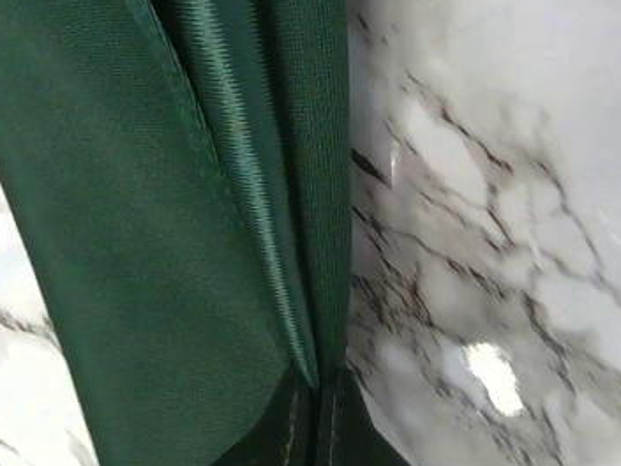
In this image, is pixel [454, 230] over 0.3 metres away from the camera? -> No
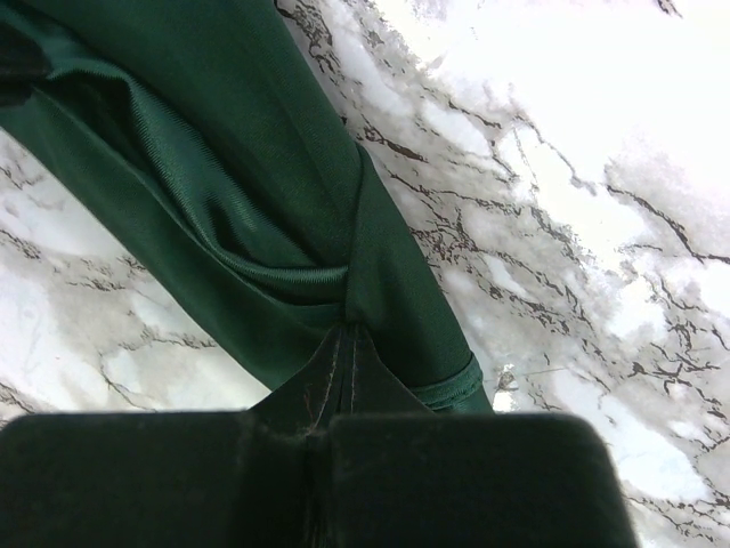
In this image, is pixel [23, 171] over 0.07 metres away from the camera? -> Yes
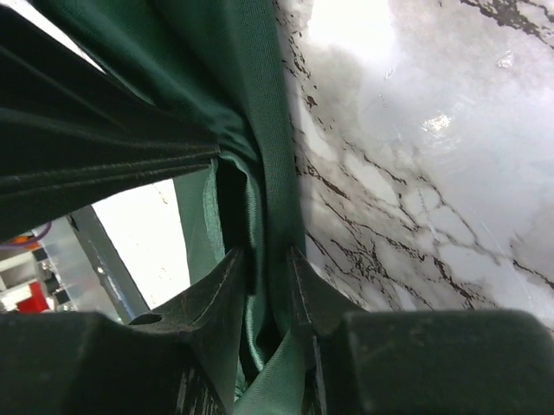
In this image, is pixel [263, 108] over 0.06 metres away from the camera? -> Yes
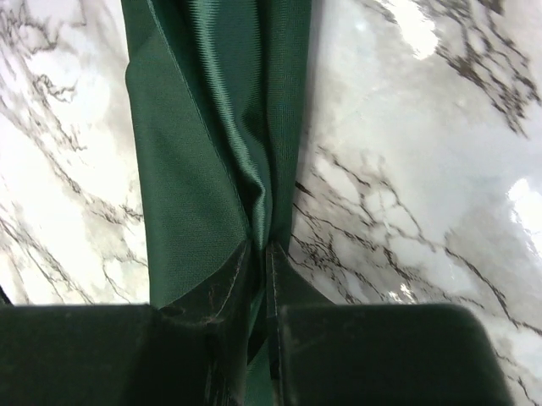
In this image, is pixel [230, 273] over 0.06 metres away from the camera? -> Yes
